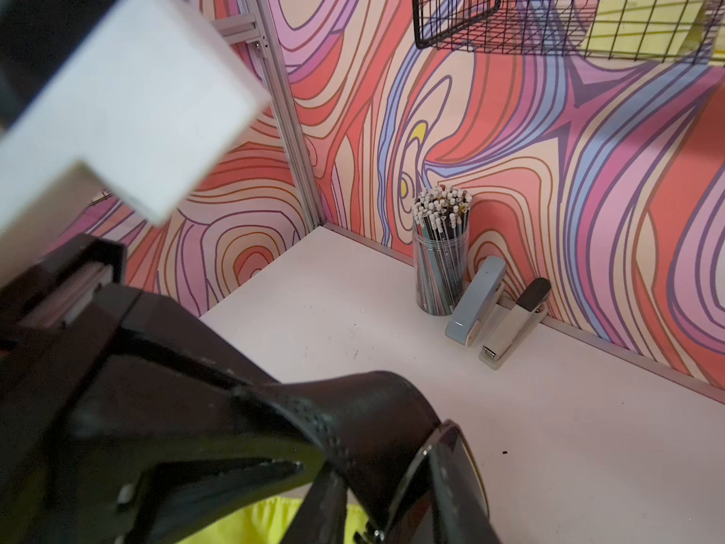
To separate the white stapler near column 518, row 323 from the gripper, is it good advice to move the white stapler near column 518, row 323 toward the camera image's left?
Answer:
No.
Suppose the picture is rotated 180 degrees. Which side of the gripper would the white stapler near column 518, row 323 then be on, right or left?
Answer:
Left.
